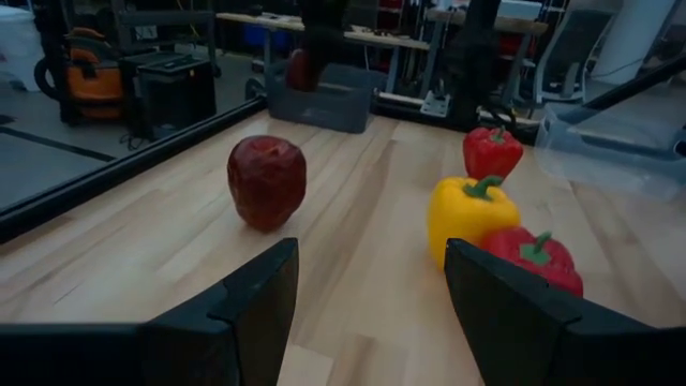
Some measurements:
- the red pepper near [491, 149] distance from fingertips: 37 centimetres
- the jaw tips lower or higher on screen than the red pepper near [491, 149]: lower
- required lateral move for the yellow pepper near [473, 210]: right
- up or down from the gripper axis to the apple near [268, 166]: down
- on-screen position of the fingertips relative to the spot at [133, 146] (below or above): below
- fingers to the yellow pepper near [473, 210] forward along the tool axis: 16 centimetres
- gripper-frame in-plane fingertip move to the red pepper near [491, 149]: 17 centimetres right, 4 centimetres down
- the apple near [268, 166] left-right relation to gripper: left
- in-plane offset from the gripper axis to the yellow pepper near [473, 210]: 9 centimetres right, 5 centimetres down
